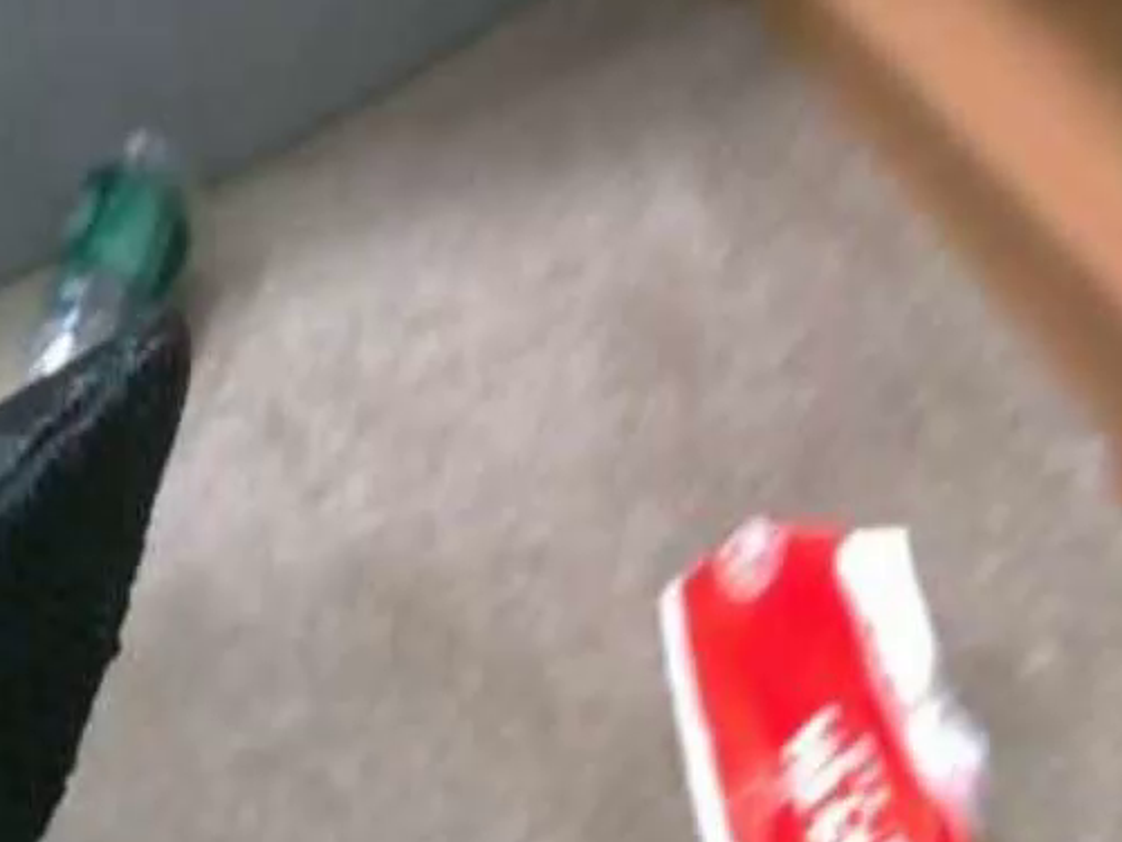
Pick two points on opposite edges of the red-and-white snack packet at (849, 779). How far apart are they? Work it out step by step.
Real size ≈ 10.6 cm
Endpoints: (697, 818), (984, 746)
Size in pixels = √((984 − 697)² + (818 − 746)²) = 296 px
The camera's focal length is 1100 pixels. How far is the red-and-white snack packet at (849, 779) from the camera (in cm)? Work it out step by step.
Depth = focal length × real size ÷ size in pixels = 1100 × 10.6 ÷ 296 = 39.4 cm
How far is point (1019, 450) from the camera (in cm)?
50.0
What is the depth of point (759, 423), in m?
0.521
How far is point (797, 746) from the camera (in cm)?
38.4
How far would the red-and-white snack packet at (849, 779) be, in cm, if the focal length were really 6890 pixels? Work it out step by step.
Depth = focal length × real size ÷ size in pixels = 6890 × 10.6 ÷ 296 = 246.7 cm
